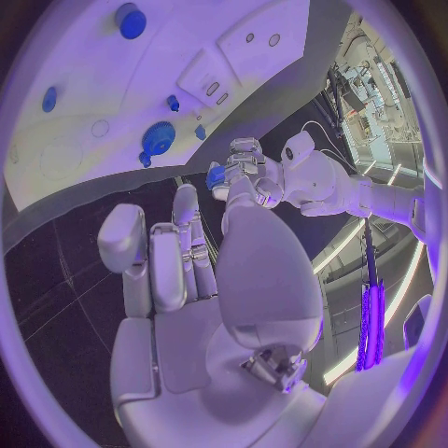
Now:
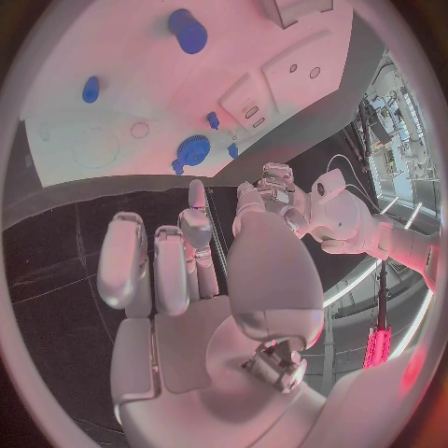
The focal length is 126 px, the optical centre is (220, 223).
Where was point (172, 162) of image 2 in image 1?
[138, 156]
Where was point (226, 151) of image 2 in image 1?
[193, 134]
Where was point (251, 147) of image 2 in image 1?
[219, 126]
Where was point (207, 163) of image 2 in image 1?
[175, 150]
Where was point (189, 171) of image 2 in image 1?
[158, 161]
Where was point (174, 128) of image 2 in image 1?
[134, 119]
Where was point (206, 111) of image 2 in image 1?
[165, 95]
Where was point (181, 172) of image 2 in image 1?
[149, 163]
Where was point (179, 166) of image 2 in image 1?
[146, 158]
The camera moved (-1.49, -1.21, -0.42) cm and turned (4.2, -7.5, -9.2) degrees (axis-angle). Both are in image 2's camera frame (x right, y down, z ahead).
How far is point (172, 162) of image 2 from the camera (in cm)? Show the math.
Same point in image 1: (138, 156)
Lens distortion: too large to triangulate
Depth by eye ≈ 22.0 cm
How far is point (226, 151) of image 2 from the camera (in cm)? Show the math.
Same point in image 1: (193, 134)
Lens distortion: too large to triangulate
Depth by eye ≈ 27.1 cm
